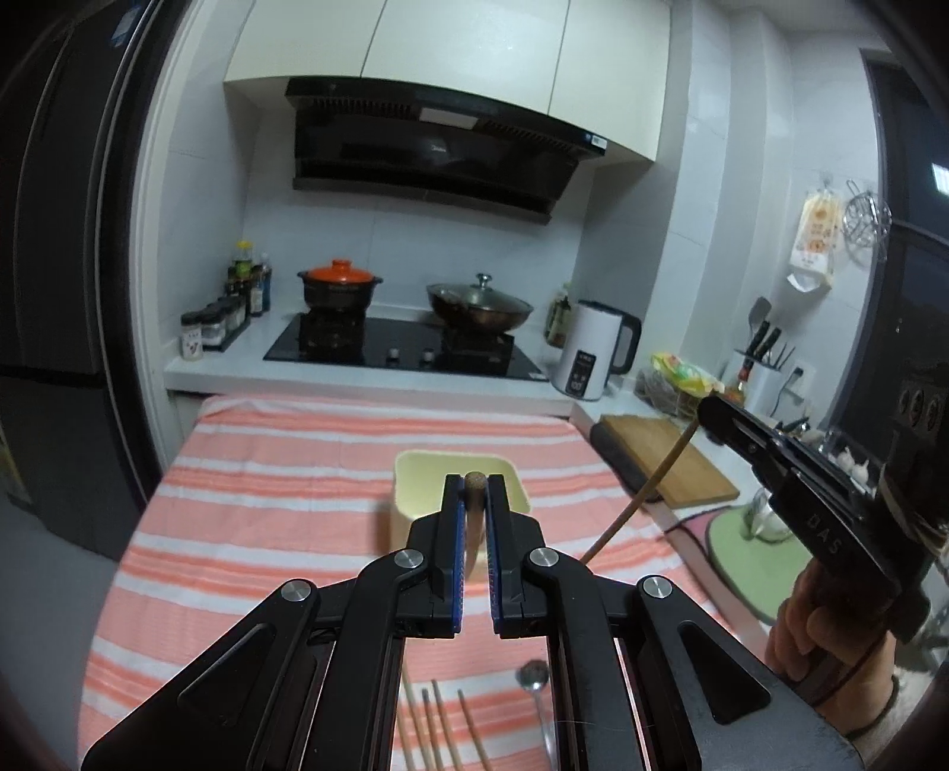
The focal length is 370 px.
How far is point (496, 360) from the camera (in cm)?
106.4
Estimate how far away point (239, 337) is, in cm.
88.1
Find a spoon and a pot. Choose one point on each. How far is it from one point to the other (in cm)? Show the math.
Spoon: at (532, 675), depth ~ 30.9 cm
Pot: at (475, 309), depth ~ 94.8 cm
Difference in the image plane ~ 53.2 cm
Depth difference = 94.8 - 30.9 = 63.9 cm
Total distance = sqrt(difference in the image plane**2 + depth difference**2) = sqrt(53.2**2 + 63.9**2) = 83.1 cm
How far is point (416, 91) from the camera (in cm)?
68.0
